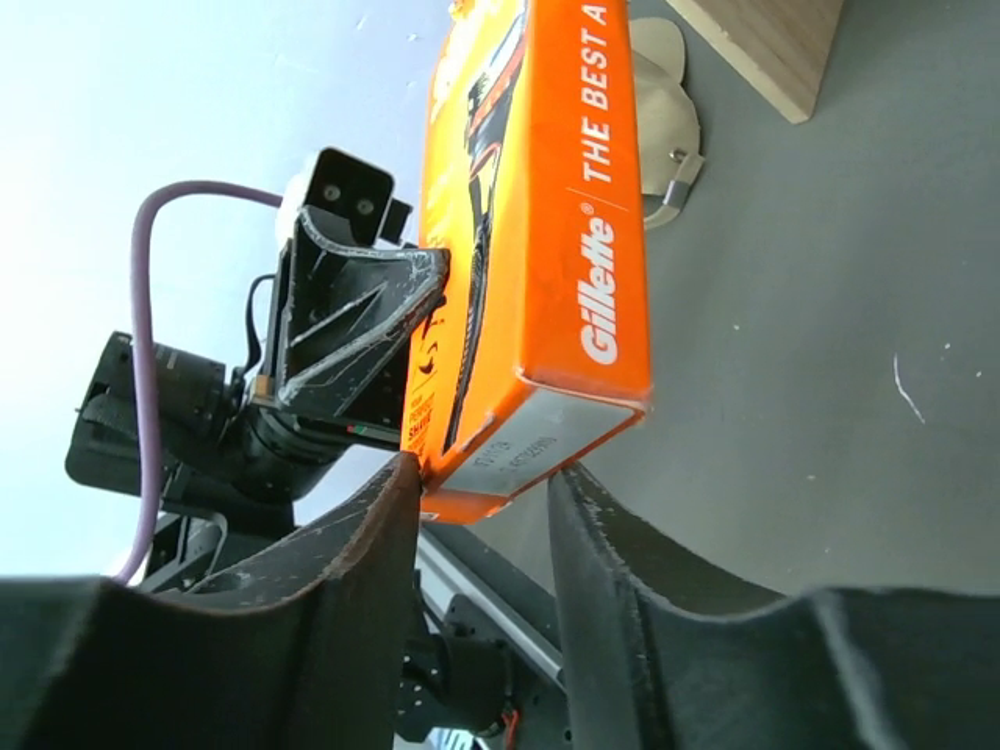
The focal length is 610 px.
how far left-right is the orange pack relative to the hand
right by 0.8 centimetres

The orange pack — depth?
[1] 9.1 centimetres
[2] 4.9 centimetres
1

